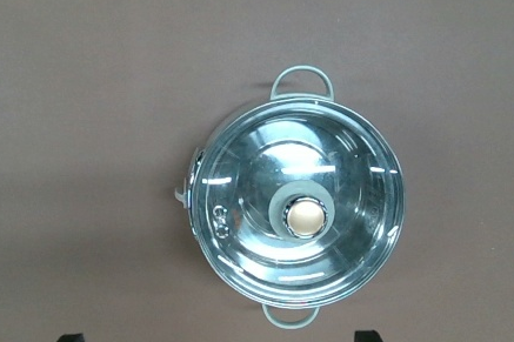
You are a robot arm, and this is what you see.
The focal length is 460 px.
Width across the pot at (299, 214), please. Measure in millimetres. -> It's about 255 millimetres across.
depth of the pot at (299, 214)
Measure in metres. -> The pot at (299, 214) sits about 0.491 metres away.
